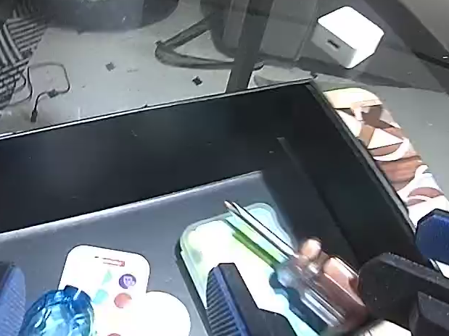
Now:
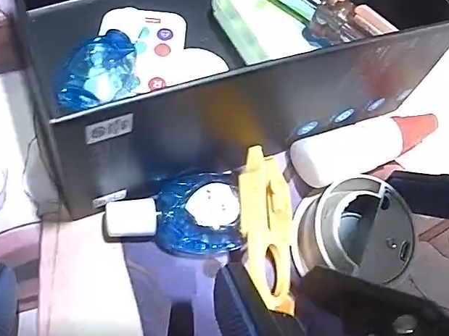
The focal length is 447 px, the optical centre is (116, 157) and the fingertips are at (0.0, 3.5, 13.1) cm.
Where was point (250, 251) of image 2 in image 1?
out of view
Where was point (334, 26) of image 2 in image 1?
[301, 283]
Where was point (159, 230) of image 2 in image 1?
out of view
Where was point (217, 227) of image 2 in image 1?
out of view
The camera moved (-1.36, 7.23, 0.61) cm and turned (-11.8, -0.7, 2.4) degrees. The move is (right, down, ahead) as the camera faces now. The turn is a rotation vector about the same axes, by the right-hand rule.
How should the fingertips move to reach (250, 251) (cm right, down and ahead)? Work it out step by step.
In image 1: out of view, so can't triangulate
Depth: about 15.0 cm
Right of the camera: about 4.7 cm
Down from the camera: about 3.3 cm
Offset = (right, down, depth) - fingertips = (4.7, 3.3, 15.0) - (0.0, 3.5, 13.1) = (4.7, -0.2, 1.9) cm
Would the fingertips close on that exact spot? no
